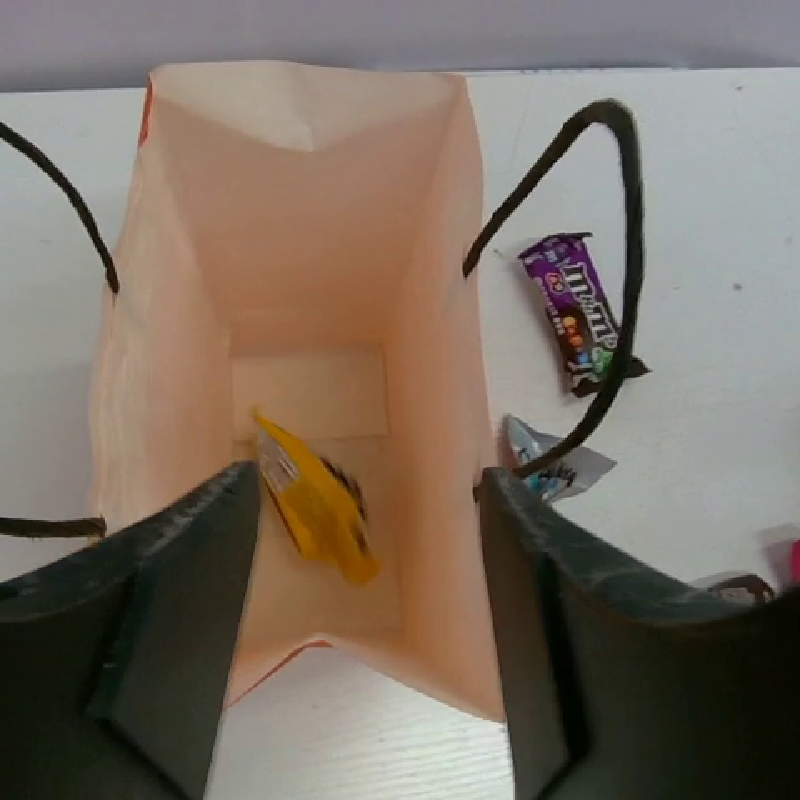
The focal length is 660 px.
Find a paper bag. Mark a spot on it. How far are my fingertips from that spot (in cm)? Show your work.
Where the fingertips would meet: at (367, 480), depth ~ 14.9 cm
Paper bag: at (305, 209), depth ~ 28.9 cm
Ahead = object depth - fingertip depth = 28.9 - 14.9 = 14.0 cm
Right of the fingertips ~ -3.2 cm
Down from the fingertips ~ -10.4 cm
Total distance = sqrt(ahead**2 + right**2 + down**2) = sqrt(14.0**2 + (-3.2)**2 + (-10.4)**2) = 17.7 cm
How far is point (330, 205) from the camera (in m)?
0.289
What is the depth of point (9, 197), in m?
0.478
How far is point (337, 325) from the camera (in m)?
0.438
